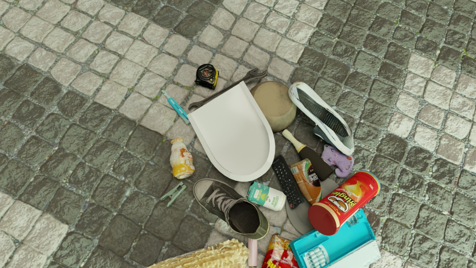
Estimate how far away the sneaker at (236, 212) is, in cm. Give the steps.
Opposite edges: (196, 181), (267, 234)
Real size parallel to the image plane ~ 22.5 cm
Size in pixels = sqrt((267 - 196)**2 + (234 - 181)**2) = 89 px
Focal length ~ 340 px
Distance = focal length * real size / size in pixels = 340 * 22.5 / 89 = 86.0 cm
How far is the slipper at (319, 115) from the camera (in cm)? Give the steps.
Opposite edges: (289, 88), (354, 150)
Real size parallel to the image plane ~ 26.6 cm
Size in pixels = sqrt((354 - 289)**2 + (150 - 88)**2) = 90 px
Distance = focal length * real size / size in pixels = 340 * 26.6 / 90 = 100.5 cm
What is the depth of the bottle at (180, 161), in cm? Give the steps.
Opposite edges: (176, 138), (185, 178)
Real size parallel to the image plane ~ 11.4 cm
Size in pixels = sqrt((185 - 176)**2 + (178 - 138)**2) = 41 px
Distance = focal length * real size / size in pixels = 340 * 11.4 / 41 = 94.5 cm
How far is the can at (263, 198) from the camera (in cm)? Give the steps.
Opposite edges: (248, 189), (285, 203)
Real size parallel to the image plane ~ 10.7 cm
Size in pixels = sqrt((285 - 248)**2 + (203 - 189)**2) = 40 px
Distance = focal length * real size / size in pixels = 340 * 10.7 / 40 = 90.9 cm
